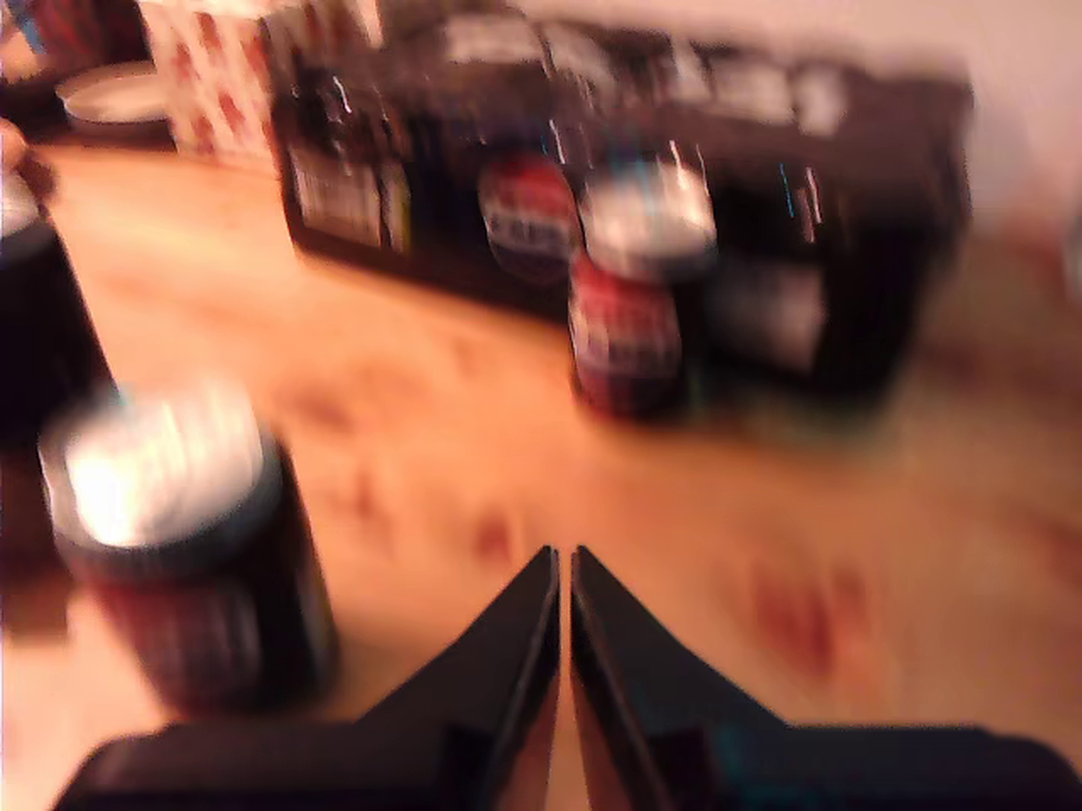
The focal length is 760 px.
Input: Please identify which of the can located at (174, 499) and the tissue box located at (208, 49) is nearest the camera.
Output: the can
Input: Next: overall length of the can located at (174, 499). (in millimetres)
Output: 100 millimetres
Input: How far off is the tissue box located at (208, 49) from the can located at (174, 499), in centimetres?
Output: 51 centimetres
